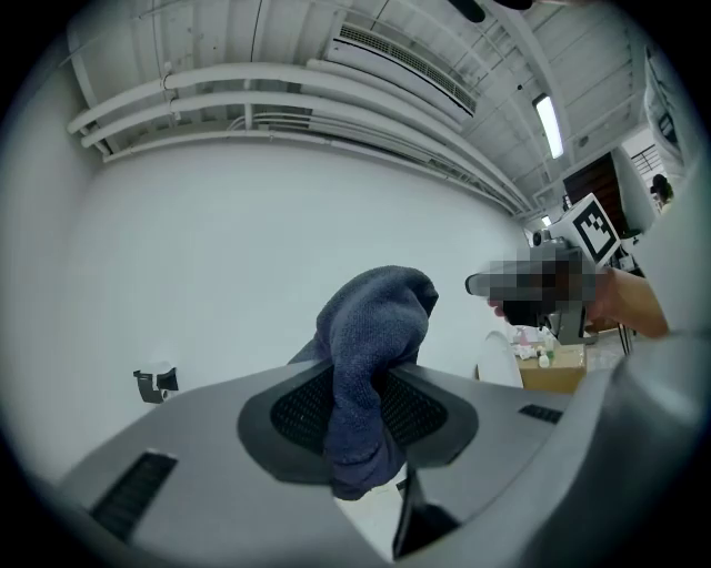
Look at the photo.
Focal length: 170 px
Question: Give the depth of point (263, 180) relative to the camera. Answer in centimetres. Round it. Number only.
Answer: 83

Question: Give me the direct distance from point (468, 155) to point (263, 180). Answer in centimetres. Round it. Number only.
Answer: 185

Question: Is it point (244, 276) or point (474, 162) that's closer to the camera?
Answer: point (244, 276)

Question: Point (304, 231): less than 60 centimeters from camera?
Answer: No

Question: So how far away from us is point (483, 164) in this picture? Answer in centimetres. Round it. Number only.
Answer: 130

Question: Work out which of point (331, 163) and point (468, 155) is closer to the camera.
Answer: point (331, 163)

